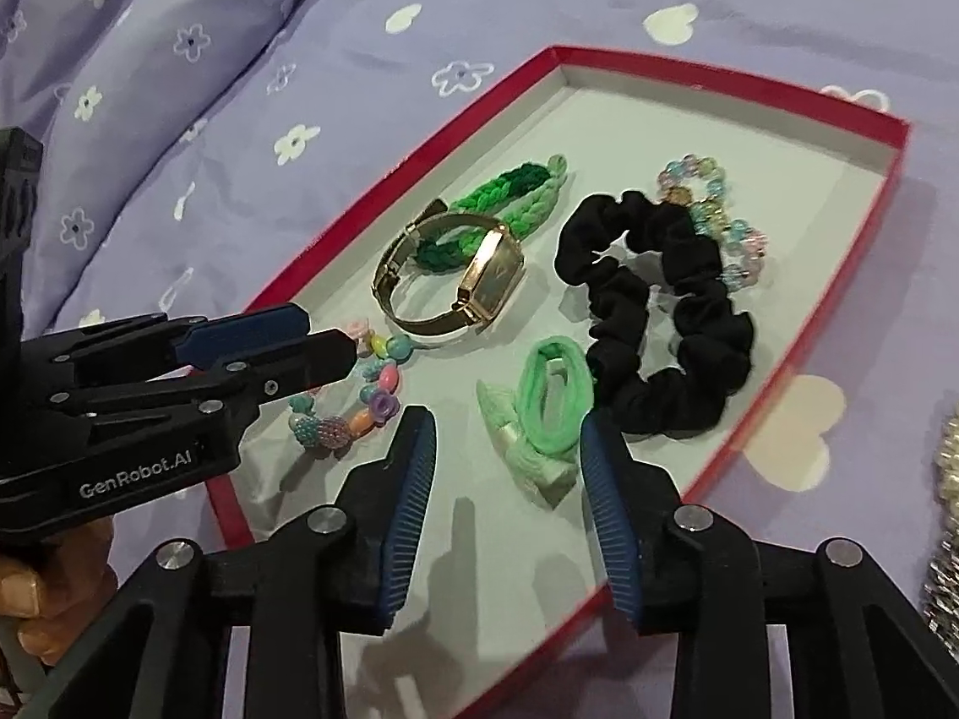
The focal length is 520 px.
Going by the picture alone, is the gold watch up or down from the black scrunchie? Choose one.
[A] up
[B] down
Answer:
A
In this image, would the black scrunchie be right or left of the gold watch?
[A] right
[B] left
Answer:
A
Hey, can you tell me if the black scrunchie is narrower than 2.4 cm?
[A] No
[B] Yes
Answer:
A
